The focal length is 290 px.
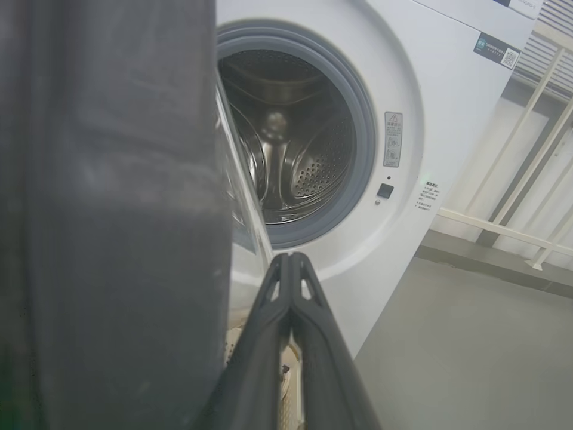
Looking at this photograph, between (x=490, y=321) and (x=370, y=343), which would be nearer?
(x=370, y=343)

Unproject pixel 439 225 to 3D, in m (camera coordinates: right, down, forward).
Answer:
(0.772, 0.053, 1.462)

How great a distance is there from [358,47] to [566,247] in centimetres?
152.0

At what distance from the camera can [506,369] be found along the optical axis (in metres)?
0.83

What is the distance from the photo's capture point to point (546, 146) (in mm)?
1116

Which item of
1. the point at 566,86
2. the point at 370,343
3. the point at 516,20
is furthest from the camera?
the point at 566,86

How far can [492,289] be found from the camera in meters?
1.22

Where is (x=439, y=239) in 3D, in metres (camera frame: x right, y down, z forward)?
(0.745, 0.121, 1.412)

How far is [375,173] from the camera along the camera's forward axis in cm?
44.7

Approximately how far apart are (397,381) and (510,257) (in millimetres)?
1086

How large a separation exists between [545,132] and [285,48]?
1.27 m

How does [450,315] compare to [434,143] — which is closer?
[434,143]

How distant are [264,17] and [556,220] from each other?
1.55 metres

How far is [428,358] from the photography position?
0.79 m

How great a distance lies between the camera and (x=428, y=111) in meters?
0.39

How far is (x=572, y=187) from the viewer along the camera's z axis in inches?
45.94

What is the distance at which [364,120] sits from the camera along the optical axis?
408mm

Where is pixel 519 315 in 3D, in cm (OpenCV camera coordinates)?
(90.0, 39.1, 109.7)

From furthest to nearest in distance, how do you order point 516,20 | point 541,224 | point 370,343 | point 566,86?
1. point 541,224
2. point 566,86
3. point 370,343
4. point 516,20

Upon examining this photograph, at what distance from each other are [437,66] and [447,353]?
2.592 ft

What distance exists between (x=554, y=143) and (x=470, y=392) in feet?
3.34

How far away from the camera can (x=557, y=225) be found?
48.90 inches

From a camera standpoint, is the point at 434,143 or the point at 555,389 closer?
the point at 434,143
